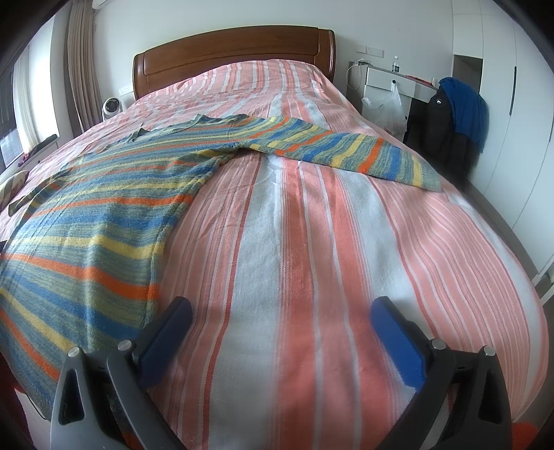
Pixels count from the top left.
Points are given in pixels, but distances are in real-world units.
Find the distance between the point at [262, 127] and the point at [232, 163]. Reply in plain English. I get 14.4 cm.
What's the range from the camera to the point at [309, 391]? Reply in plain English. Estimated at 7.5 cm.
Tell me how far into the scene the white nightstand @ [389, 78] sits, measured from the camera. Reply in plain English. Close to 120.5 cm.
